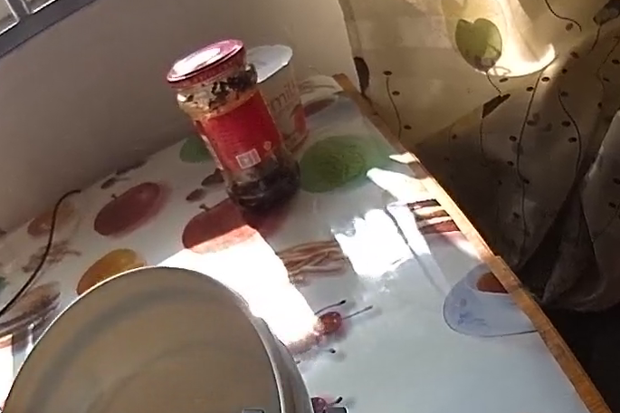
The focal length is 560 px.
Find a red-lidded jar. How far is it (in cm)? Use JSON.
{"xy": [217, 89], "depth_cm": 39.2}
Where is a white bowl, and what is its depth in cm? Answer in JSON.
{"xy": [141, 379], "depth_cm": 17.5}
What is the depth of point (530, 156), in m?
0.467
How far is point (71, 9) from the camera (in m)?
0.545
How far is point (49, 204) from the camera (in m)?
0.674
